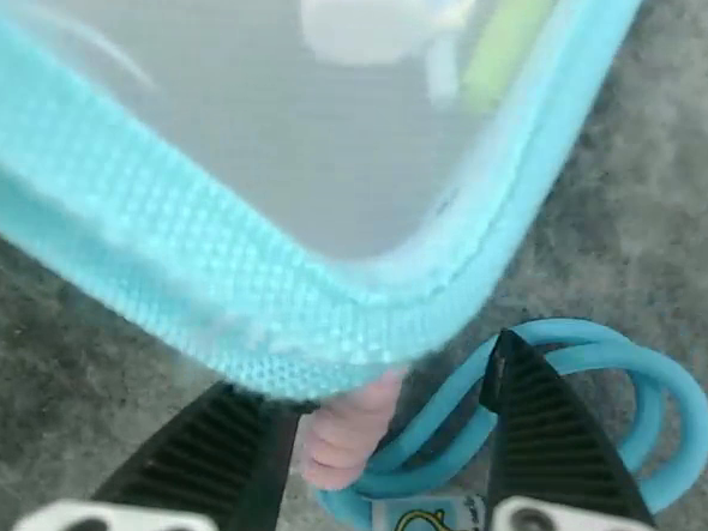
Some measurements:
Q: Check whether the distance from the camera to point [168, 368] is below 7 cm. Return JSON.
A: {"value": false}
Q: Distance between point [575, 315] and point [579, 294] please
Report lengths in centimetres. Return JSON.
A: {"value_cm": 0.6}
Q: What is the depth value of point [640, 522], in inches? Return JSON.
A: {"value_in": 3.0}
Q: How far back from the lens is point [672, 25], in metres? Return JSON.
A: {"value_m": 0.141}
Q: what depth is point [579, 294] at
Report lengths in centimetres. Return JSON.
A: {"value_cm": 14.1}
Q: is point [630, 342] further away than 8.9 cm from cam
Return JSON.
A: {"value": true}
